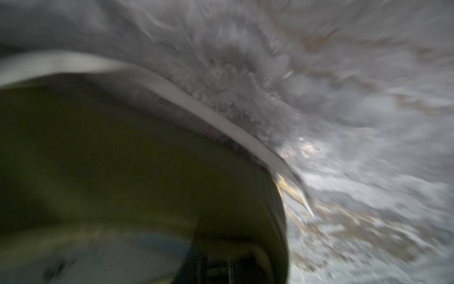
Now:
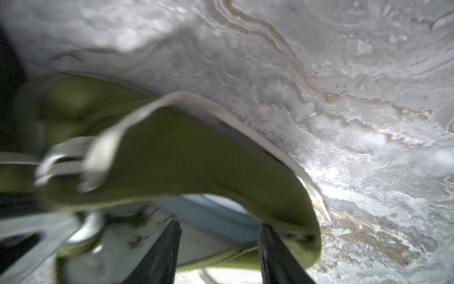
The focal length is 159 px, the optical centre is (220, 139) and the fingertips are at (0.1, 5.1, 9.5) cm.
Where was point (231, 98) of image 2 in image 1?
[168, 60]
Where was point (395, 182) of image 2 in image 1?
[406, 163]
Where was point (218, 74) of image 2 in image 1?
[142, 22]
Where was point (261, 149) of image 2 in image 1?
[219, 134]
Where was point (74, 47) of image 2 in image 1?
out of view
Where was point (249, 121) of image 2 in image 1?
[198, 93]
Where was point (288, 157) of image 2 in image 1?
[257, 141]
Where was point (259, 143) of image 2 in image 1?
[215, 126]
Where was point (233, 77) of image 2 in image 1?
[164, 24]
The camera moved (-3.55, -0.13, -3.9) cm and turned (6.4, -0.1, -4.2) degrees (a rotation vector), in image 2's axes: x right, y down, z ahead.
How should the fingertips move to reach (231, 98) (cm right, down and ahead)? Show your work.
Same point in image 1: (168, 60)
Lens distortion: small
With the camera's turn undone = (168, 60) rotated by (-6.4, 0.1, 4.2) degrees = (176, 78)
Shift in x = 176 − 231 = -55 px
Pixels from centre = 176 − 220 = -44 px
Depth = (focal length × move right − pixels from centre × move ahead) / shift = (159 × (-3.55) − (-44) × (-3.9)) / (-55) = (-564.45 − 171.6) / (-55) = -736.05 / (-55) = 13.4 cm
Right of the camera ≈ 1.0 cm
Down from the camera ≈ -3.2 cm
Offset = (right, down, depth) − fingertips = (1.0, -3.2, 13.4) − (0.1, 5.1, 9.5) = (0.9, -8.3, 3.9) cm
If I closed now, would that point be between the fingertips? no
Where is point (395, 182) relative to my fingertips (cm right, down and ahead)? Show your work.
Same point in image 1: (406, 163)
Lens distortion: small, but non-square pixels can throw off triangulation
Depth by eye ≈ 12.6 cm
Right of the camera ≈ 14.0 cm
Down from the camera ≈ 3.2 cm
Offset = (right, down, depth) − fingertips = (14.0, 3.2, 12.6) − (0.1, 5.1, 9.5) = (13.9, -1.9, 3.1) cm
If I closed now, would that point be between the fingertips? no
